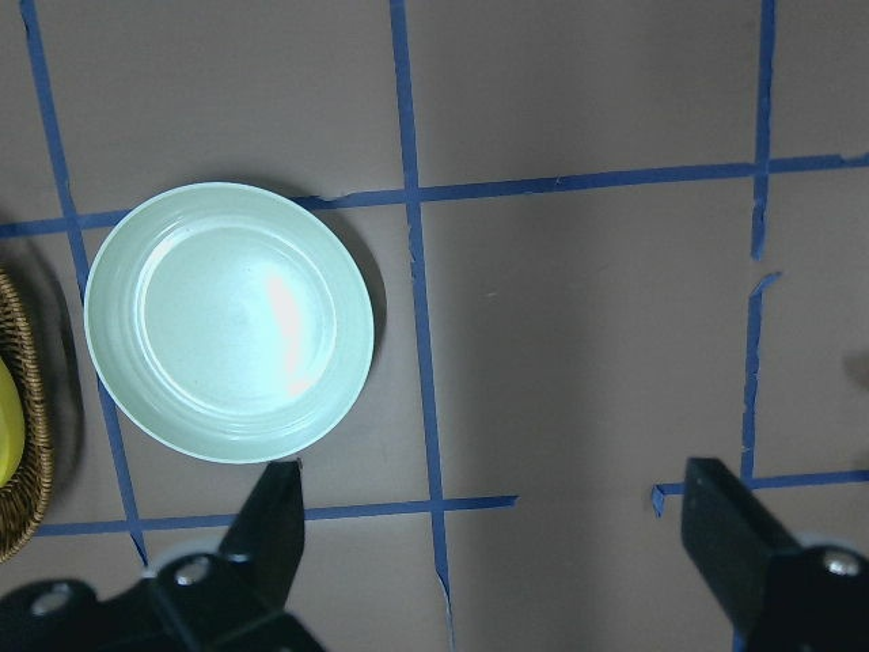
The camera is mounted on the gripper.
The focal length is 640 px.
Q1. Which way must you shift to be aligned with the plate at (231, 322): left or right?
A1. Going by the photo, left.

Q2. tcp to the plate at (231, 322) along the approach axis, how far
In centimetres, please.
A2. Around 28.9 cm forward.

